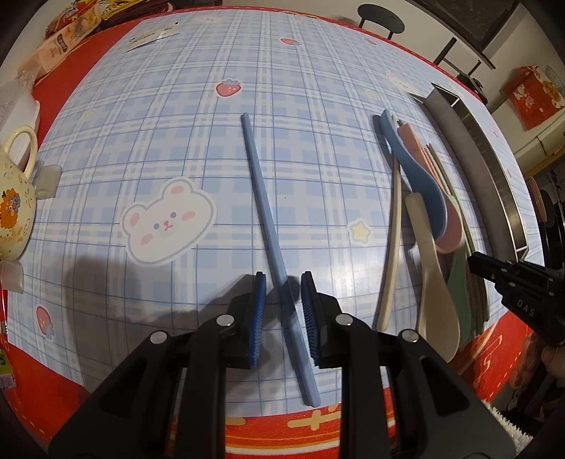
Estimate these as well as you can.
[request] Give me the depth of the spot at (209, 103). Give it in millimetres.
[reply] roughly 167 millimeters
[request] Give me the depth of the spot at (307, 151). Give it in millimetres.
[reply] roughly 167 millimeters
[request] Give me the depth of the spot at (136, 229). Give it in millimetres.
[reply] roughly 123 millimeters
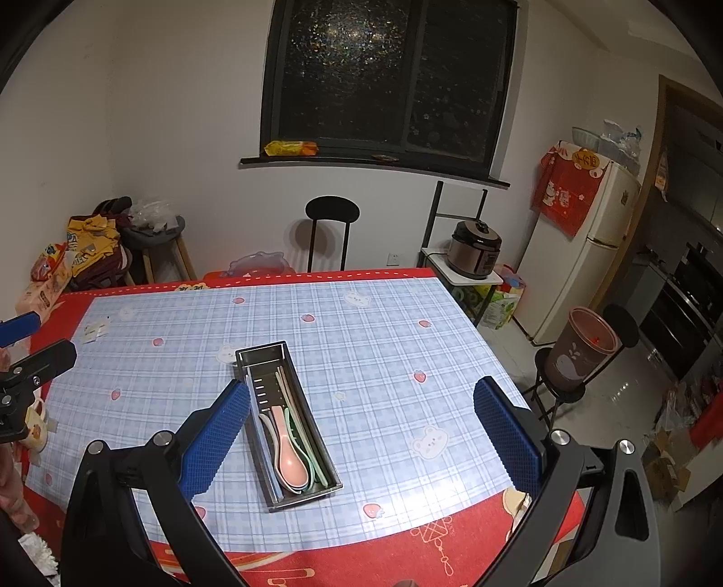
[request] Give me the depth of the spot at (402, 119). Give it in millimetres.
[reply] roughly 1274 millimeters
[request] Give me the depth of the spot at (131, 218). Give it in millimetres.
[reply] roughly 875 millimeters
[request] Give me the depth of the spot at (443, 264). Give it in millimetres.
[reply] roughly 1547 millimeters
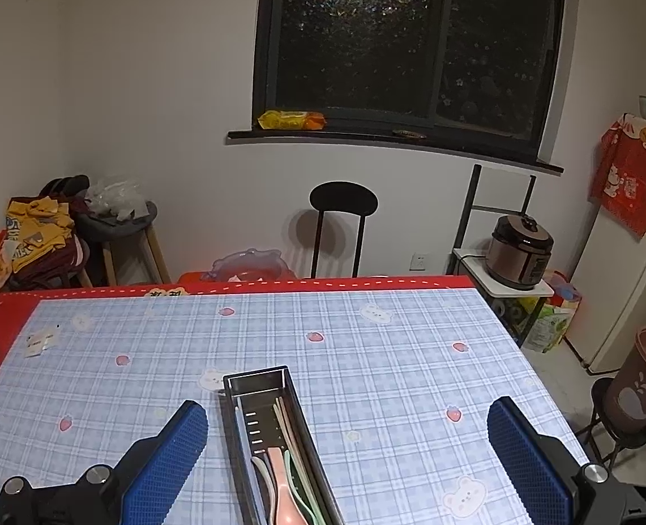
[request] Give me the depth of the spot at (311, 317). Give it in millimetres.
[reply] roughly 660 millimeters
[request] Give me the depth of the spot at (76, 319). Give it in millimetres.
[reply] roughly 603 millimeters
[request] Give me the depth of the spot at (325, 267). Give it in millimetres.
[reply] roughly 1587 millimeters
